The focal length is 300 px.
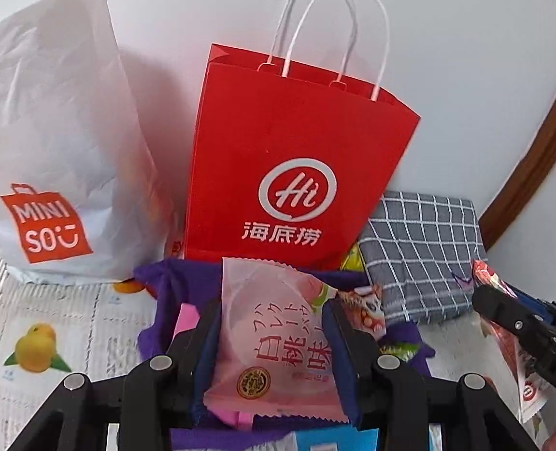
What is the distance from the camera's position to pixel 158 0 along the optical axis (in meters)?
0.228

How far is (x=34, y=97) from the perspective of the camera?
5.34 inches

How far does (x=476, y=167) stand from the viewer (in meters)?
0.503

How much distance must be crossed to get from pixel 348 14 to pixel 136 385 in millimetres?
380

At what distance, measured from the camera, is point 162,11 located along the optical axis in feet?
0.783

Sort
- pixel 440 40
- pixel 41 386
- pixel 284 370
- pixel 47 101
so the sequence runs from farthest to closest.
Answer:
pixel 440 40, pixel 41 386, pixel 47 101, pixel 284 370

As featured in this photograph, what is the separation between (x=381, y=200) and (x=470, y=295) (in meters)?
0.243

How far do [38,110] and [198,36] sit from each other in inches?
7.68

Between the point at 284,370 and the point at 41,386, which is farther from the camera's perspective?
the point at 41,386

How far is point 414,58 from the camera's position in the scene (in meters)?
0.330

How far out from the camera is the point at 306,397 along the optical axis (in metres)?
0.089

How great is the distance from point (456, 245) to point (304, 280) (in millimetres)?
519

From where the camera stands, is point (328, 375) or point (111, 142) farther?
point (111, 142)

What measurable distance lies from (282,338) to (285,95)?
0.204 m

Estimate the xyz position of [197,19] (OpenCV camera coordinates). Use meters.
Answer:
(-0.085, -0.223, 0.255)

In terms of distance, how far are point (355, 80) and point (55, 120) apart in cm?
33.3

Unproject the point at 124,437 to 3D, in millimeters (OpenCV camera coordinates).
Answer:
(-33, 46, 46)

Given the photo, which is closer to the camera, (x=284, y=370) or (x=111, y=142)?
(x=284, y=370)

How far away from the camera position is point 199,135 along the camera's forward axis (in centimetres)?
24.6

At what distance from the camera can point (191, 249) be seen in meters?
0.349

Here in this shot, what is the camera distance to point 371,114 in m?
0.265

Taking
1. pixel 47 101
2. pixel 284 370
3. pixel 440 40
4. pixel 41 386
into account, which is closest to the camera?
pixel 284 370

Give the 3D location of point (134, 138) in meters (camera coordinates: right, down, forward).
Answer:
(-0.139, -0.085, 0.257)
